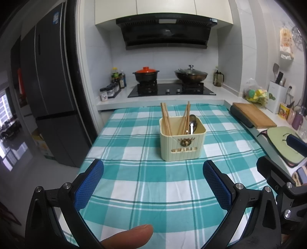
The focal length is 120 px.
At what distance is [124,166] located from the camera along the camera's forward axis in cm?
42.8

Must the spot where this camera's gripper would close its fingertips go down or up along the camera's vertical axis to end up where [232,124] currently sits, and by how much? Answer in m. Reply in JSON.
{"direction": "up", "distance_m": 0.051}

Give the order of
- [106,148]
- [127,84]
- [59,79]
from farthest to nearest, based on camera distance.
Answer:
[127,84], [59,79], [106,148]

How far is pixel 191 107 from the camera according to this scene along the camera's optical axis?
80.9 cm

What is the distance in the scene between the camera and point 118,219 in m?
0.250

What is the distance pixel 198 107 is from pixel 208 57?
80.2cm

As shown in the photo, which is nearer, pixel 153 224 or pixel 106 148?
pixel 153 224

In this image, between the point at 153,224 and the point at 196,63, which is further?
the point at 196,63

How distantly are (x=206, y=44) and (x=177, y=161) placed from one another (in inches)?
48.98

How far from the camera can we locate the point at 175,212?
26.5 centimetres

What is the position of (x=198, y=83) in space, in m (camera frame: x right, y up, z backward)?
(0.427, 0.403, -0.992)

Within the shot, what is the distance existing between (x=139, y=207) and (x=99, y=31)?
1.312 metres

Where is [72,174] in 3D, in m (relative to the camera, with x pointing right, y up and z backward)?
(-1.038, -0.624, -1.188)

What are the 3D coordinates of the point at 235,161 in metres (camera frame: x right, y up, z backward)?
(0.341, -0.142, -0.385)

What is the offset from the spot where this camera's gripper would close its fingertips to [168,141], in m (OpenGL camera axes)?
(0.053, -0.013, -0.252)

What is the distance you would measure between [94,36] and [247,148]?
132.2cm

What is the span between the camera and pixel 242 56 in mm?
658

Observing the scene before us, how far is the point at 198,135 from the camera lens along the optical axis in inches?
14.57

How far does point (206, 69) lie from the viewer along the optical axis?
1183 millimetres

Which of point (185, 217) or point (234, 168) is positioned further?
point (234, 168)

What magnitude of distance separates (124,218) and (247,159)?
51.6 cm

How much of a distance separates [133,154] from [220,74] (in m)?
1.230

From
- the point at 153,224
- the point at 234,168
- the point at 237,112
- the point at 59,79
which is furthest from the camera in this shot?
the point at 59,79

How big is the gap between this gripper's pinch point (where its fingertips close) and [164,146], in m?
0.274

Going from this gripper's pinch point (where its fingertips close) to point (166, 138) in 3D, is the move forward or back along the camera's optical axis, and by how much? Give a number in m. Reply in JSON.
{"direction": "forward", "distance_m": 0.247}

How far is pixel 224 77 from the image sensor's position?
1049 millimetres

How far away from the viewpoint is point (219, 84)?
1137 millimetres
